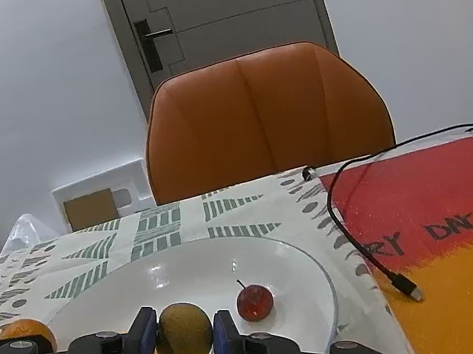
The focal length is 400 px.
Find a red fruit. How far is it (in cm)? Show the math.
Pixel: (254, 299)
Edges: (254, 321), (256, 284)
Span in the image = √((256 - 254)² + (321 - 284)²) = 37 px
Actual span ≈ 2.5 cm
Depth = focal length · actual span / span in the image = 400 · 2.5 / 37 = 27.0 cm
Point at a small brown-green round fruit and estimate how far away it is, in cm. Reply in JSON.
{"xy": [183, 340], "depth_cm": 12.0}
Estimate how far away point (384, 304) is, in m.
0.220
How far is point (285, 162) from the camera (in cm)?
76.4
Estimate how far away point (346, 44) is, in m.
1.391
